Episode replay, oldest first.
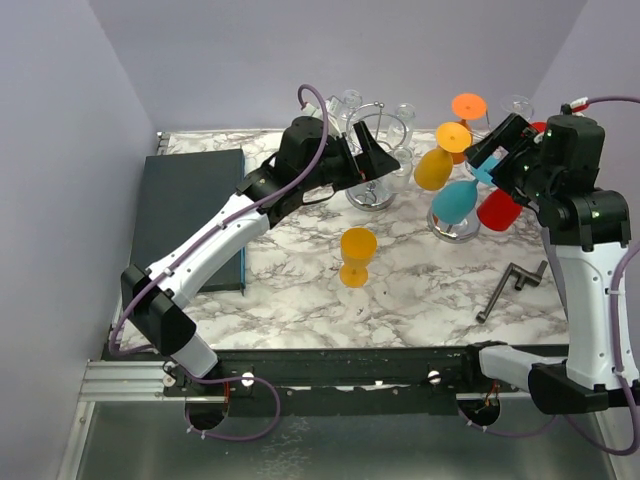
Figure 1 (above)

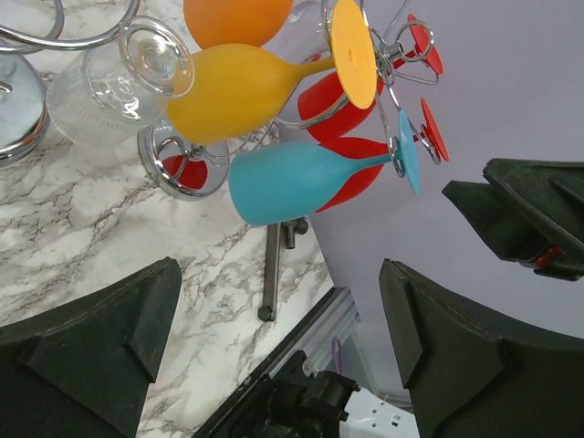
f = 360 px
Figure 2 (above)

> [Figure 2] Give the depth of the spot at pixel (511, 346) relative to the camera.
around 6.3 centimetres
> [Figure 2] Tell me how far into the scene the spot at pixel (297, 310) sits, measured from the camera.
around 68.1 centimetres
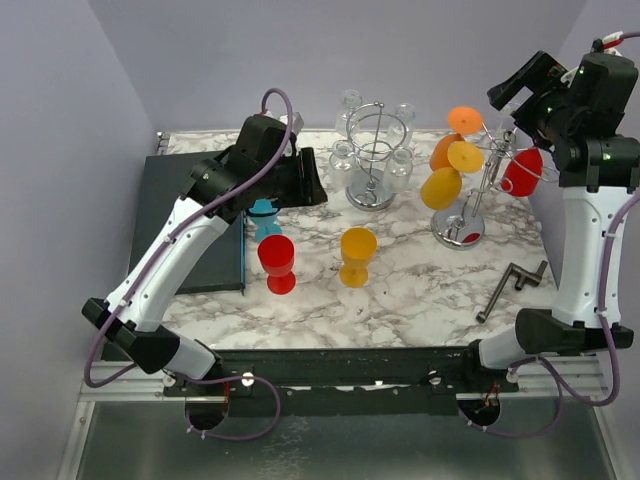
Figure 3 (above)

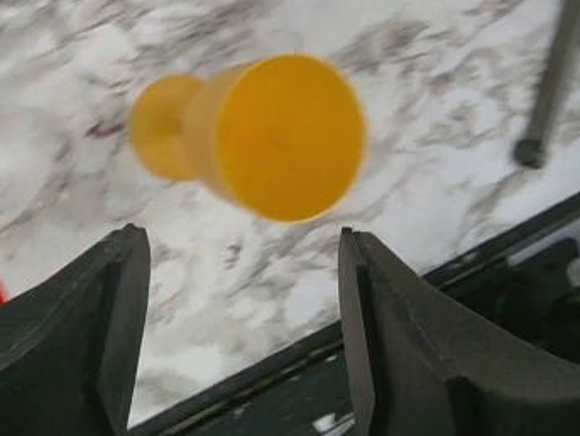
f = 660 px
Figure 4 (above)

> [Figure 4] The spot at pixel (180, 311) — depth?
around 48.7 centimetres
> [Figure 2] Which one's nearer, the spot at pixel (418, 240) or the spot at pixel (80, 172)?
the spot at pixel (80, 172)
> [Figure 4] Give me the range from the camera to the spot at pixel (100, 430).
around 11.6 centimetres
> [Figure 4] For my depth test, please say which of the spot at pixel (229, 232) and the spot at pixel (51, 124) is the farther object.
the spot at pixel (229, 232)
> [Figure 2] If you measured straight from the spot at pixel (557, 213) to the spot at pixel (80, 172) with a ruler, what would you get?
around 46.3 centimetres
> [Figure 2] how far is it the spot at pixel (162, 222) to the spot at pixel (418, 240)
around 45.5 centimetres
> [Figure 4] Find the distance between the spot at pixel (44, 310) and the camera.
around 9.6 centimetres
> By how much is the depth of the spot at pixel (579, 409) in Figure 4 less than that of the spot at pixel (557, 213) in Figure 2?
16.4 centimetres
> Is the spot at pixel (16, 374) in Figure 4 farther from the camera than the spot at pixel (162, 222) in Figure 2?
no
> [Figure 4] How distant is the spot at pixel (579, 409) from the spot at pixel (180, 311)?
around 45.6 centimetres
